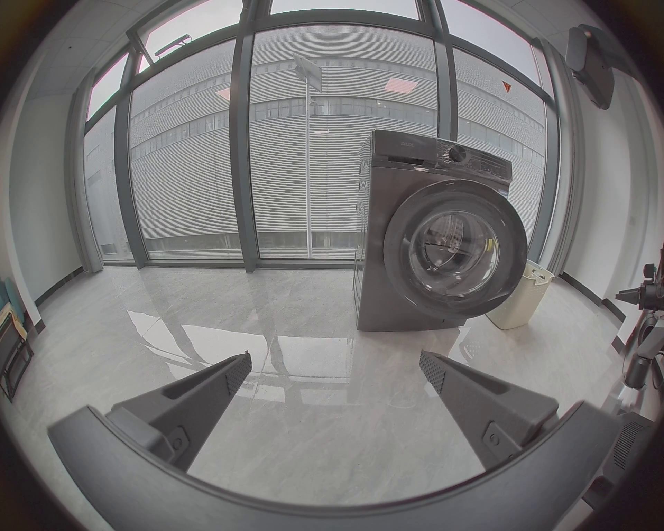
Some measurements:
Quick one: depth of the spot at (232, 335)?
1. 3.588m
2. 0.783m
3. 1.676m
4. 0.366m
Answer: 2
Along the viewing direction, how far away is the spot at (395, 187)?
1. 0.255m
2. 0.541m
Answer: 2
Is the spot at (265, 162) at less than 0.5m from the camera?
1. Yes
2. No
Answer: 2
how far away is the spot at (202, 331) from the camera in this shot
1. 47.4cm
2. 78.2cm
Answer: 2
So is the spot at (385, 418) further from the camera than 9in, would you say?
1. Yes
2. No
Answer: 1
